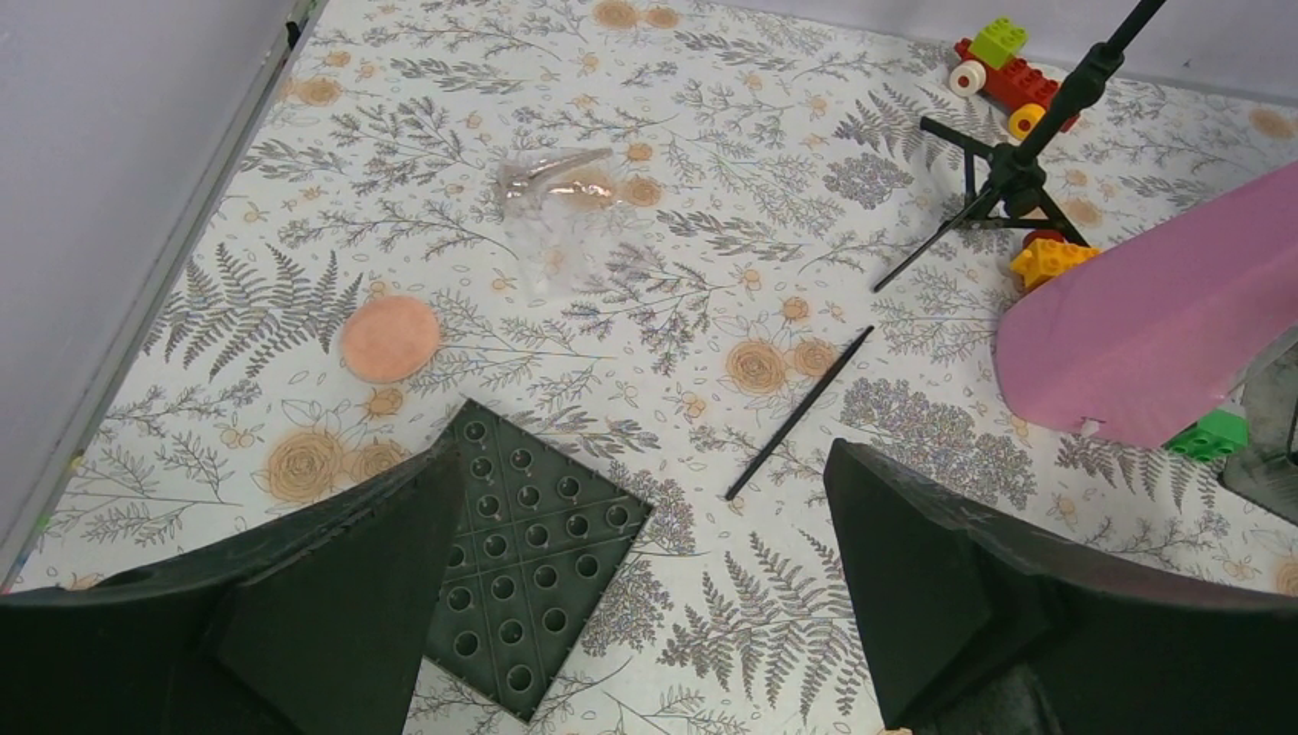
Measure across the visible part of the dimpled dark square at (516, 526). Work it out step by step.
True size ≈ 12.7 cm
Edges: (435, 663), (560, 452)
Apparent size = sqrt((560 - 435)^2 + (663 - 452)^2) = 245 px
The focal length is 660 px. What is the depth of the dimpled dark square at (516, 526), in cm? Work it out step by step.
Depth = focal length * true size / apparent size = 660 * 12.7 / 245 = 34.2 cm
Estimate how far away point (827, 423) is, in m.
0.421
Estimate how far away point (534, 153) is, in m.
0.495
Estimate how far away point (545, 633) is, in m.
0.340
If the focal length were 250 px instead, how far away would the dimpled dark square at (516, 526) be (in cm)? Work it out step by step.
Depth = focal length * true size / apparent size = 250 * 12.7 / 245 = 13.0 cm
